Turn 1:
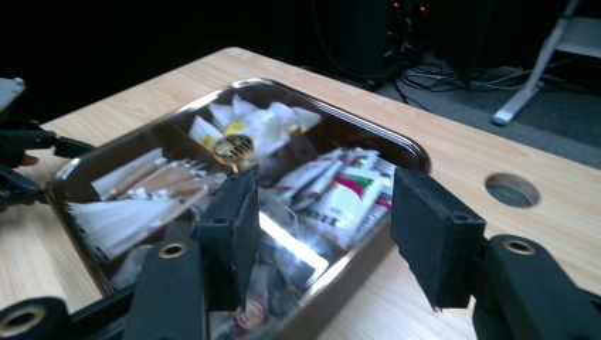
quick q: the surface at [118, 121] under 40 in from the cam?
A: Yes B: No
A

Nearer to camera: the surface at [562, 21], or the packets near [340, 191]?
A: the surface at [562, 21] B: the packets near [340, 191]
B

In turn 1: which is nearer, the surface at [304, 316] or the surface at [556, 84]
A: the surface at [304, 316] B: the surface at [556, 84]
A

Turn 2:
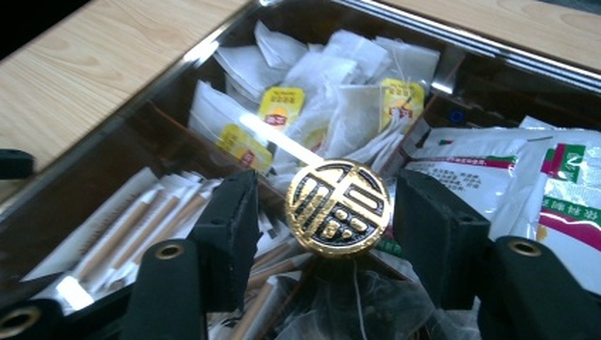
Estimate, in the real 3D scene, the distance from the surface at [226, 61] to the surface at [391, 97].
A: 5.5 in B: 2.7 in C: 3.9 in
C

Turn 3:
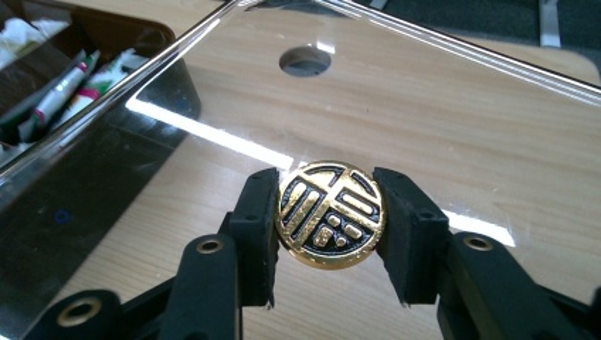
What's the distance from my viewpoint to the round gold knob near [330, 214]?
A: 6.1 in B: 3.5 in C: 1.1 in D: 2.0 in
B

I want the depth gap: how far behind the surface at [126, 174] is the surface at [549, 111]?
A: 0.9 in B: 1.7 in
B

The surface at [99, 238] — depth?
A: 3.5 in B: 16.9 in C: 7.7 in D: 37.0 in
C

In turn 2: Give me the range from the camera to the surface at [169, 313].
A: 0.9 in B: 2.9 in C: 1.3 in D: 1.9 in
D

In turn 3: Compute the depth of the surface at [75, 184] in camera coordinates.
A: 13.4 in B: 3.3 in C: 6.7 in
C

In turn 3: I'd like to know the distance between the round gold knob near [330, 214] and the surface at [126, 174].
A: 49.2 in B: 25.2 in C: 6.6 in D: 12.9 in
C

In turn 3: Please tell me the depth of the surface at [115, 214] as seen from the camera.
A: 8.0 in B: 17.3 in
A

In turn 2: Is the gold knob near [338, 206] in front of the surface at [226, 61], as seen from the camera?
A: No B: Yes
B

